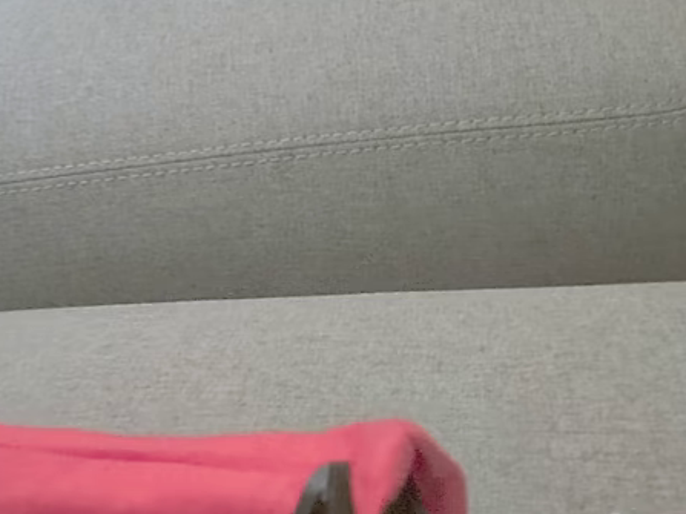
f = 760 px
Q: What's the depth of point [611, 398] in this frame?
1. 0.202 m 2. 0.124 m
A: 1
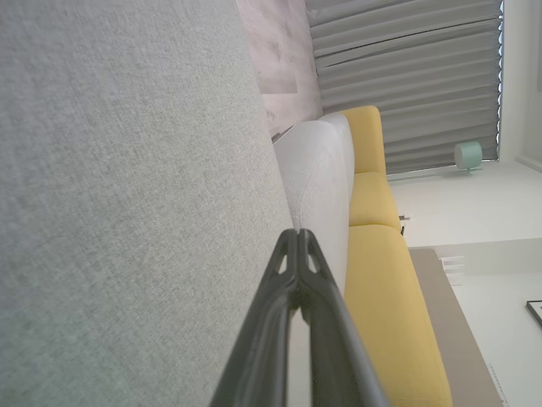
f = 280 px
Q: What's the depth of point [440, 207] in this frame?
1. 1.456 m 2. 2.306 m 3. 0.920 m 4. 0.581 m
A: 2
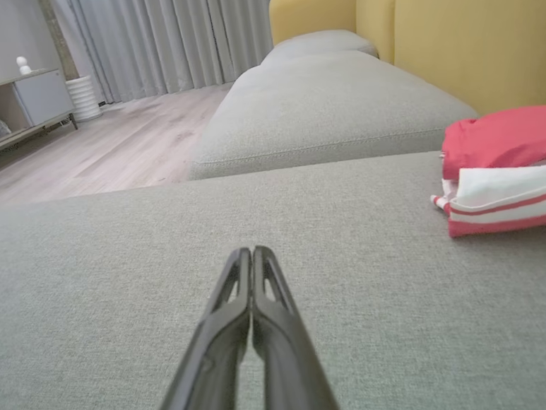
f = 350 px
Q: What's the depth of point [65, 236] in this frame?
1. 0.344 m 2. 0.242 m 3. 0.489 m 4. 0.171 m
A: 1
